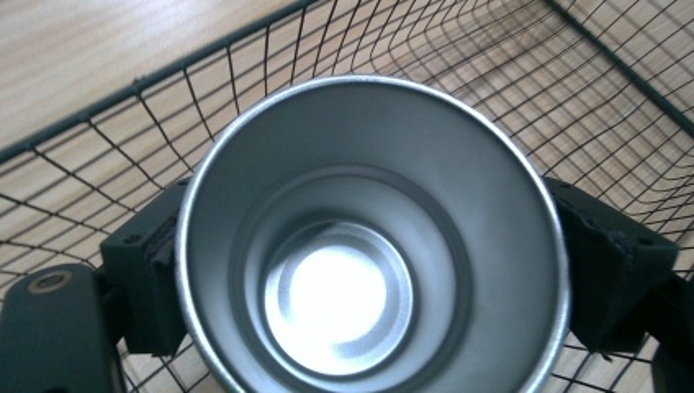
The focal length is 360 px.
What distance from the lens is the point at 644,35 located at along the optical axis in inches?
8.88

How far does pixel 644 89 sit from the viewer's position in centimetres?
21.2

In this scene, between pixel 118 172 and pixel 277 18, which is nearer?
pixel 277 18

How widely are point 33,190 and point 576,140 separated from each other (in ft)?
0.89

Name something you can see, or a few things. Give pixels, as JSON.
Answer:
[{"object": "steel cup", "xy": [372, 238]}]

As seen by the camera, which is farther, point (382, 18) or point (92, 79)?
point (382, 18)

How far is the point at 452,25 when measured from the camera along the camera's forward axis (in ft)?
0.69

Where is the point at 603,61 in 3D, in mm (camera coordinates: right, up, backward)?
(157, 83, -216)

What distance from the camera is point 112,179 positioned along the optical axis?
14.8 centimetres

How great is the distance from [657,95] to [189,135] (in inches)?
10.45

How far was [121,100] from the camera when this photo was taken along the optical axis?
3.39 inches

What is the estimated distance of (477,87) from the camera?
19.9 cm

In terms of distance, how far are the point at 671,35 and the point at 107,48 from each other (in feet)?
1.11

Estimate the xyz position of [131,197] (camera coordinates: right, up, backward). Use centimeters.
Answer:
(-9.7, 0.0, -15.9)

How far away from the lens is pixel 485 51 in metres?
0.21

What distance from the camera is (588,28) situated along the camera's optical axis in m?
0.22

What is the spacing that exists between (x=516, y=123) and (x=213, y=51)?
0.535 feet

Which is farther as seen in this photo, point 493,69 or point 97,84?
point 493,69
